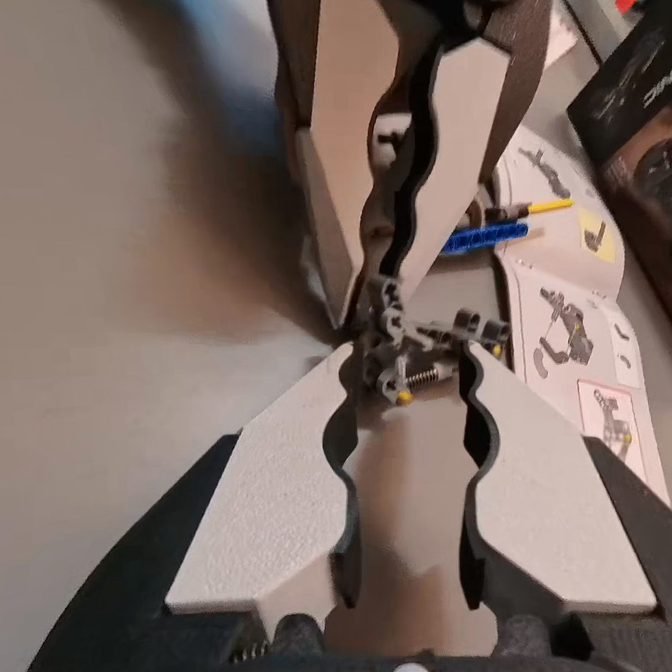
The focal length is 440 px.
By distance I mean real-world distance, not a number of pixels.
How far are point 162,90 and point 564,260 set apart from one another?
218 millimetres

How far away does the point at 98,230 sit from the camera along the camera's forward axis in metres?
0.164

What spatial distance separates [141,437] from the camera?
0.448 feet

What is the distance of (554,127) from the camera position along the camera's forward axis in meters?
0.349

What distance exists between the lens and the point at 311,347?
0.171 metres

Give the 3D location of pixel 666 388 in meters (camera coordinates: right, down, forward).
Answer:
(0.213, 0.034, 0.250)

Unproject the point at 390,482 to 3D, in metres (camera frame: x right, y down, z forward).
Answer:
(0.021, 0.055, 0.155)

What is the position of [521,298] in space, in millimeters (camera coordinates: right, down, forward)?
(98, -18, 221)

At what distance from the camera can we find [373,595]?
13.4 cm

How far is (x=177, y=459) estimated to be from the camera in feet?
0.449

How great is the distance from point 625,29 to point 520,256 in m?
0.548

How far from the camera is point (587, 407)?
209 mm

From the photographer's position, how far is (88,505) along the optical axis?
0.408 feet

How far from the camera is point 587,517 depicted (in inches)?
2.58
